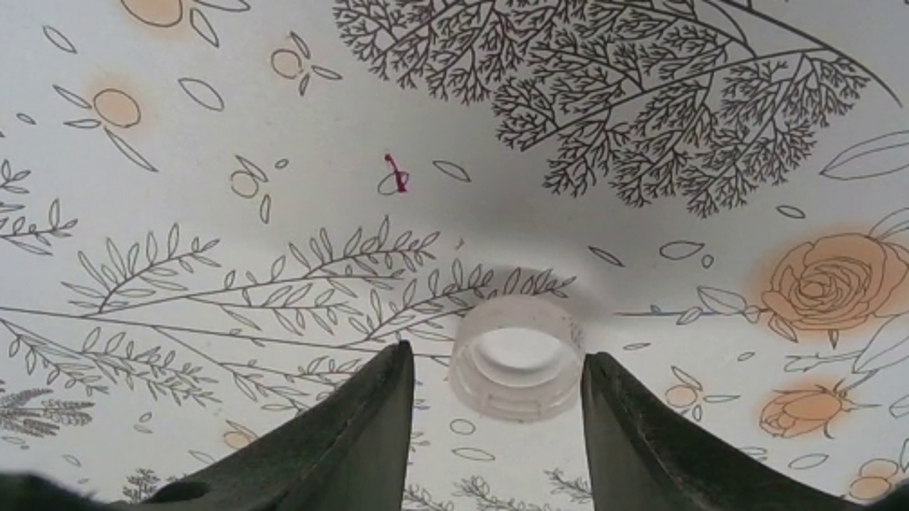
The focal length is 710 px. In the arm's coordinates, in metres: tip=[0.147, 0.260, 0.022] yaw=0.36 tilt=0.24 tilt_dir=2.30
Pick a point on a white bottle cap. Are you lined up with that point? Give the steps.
White bottle cap: pixel (519, 356)
Where the gripper would land: (500, 329)
Gap right in the picture ~ 0.005 m
Gap up in the picture ~ -0.007 m
Picture right, in the arm's axes = (cos(yaw), sin(yaw)) = (cos(0.36), sin(0.36)) = (0.936, 0.352)
Picture up, in the arm's axes = (-sin(yaw), cos(yaw)) = (-0.352, 0.936)
Move = gap right * picture right + gap up * picture up = 0.005 * (0.936, 0.352) + (-0.007) * (-0.352, 0.936) = (0.007, -0.005) m
New position = tip + move = (0.147, 0.260) + (0.007, -0.005) = (0.154, 0.255) m
Distance to move = sqrt(0.007**2 + (-0.005)**2) = 0.009 m
Lined up (within 0.02 m)? 0.009 < 0.02, so yes
